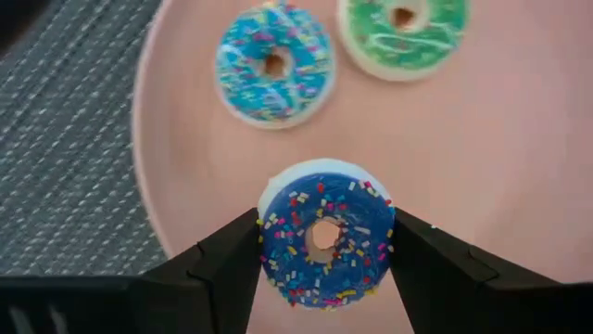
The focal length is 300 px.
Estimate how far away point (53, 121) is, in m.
0.14
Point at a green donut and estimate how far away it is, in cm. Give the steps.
Position in the image: (400, 52)
Edges: (343, 40), (460, 40)
Size in pixels = 460 - 343 = 117 px
Physical size ≈ 4.4 cm
Distance = focal length · physical size / size in pixels = 300 · 4.4 / 117 = 11.3 cm
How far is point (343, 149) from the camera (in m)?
0.13
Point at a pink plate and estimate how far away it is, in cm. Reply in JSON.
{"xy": [470, 138], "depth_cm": 13.1}
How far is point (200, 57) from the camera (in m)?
0.12
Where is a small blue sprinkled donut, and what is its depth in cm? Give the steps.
Position in the image: (324, 190)
Edges: (319, 307), (330, 159)
Size in pixels = √((330 - 319)² + (307 - 159)²) = 148 px
Physical size ≈ 4.6 cm
Distance = focal length · physical size / size in pixels = 300 · 4.6 / 148 = 9.3 cm
